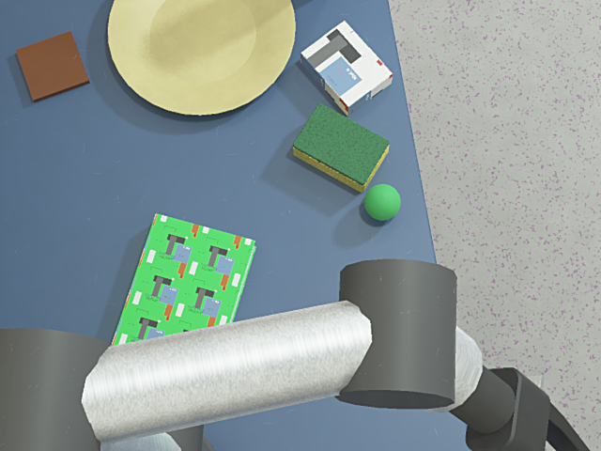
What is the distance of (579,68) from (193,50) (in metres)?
1.251

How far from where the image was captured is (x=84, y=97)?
149.4 centimetres

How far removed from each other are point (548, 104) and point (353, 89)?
3.732 feet

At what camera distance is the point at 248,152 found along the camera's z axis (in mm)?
1469

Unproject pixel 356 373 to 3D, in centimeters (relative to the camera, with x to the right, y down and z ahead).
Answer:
(4.1, 10.8, 88.0)

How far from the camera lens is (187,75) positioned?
1496mm

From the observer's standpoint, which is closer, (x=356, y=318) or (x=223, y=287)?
(x=356, y=318)

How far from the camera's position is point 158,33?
151.4cm

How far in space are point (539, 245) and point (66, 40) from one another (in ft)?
4.005

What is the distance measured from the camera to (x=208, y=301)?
4.556 feet

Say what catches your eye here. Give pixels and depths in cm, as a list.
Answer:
- box (346, 68): 146.8 cm
- sponge (341, 147): 143.4 cm

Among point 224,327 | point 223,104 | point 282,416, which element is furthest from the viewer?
point 223,104

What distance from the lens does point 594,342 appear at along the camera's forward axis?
2.352m

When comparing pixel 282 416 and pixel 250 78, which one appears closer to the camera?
pixel 282 416

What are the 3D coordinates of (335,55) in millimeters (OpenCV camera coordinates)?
(43, -208, 1473)

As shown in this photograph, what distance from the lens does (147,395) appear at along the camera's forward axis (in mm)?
840

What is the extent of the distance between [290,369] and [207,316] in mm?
527

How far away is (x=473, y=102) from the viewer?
98.56 inches
